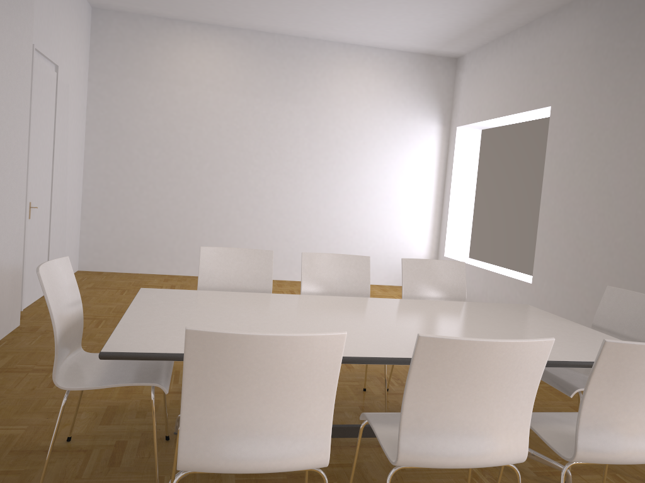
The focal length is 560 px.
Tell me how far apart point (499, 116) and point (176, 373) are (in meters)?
5.16

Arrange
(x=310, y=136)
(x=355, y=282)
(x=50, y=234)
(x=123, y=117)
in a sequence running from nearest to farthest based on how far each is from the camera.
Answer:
(x=355, y=282)
(x=50, y=234)
(x=123, y=117)
(x=310, y=136)

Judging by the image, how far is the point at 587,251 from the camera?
526 cm

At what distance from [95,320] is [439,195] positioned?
17.6 feet

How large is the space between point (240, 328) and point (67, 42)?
524 centimetres

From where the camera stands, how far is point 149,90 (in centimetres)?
757

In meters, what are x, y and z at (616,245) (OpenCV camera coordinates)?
(2.58, 0.14, 4.91)

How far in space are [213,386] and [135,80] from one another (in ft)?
22.1

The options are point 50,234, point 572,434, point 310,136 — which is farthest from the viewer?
point 310,136

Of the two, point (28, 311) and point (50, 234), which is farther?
point (50, 234)

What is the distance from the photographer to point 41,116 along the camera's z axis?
543 centimetres

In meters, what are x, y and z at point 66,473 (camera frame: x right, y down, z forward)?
(-1.14, 1.08, 2.48)

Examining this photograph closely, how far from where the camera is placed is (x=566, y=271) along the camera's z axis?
18.2ft

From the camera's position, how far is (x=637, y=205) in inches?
185

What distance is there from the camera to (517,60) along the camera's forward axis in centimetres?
672

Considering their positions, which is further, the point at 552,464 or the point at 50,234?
the point at 50,234

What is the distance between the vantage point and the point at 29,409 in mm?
3111

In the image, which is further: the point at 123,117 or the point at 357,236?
the point at 357,236

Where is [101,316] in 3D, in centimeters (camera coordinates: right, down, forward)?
(-209, 81, 527)

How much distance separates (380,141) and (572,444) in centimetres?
651

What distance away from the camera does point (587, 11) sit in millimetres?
5497

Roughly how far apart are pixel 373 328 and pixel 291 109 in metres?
5.83

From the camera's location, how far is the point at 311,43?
7958 millimetres
